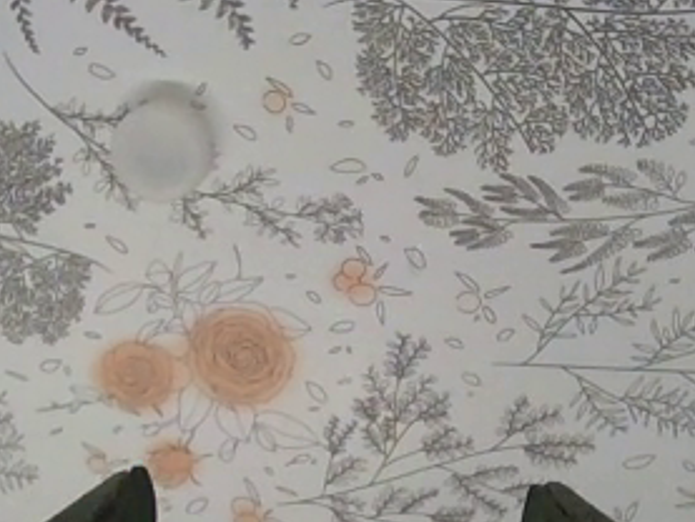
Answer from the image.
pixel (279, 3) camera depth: 32.3 cm.
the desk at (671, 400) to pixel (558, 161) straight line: 9.6 cm.
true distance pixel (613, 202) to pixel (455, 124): 5.8 cm.
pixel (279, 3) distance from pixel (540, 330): 13.9 cm.
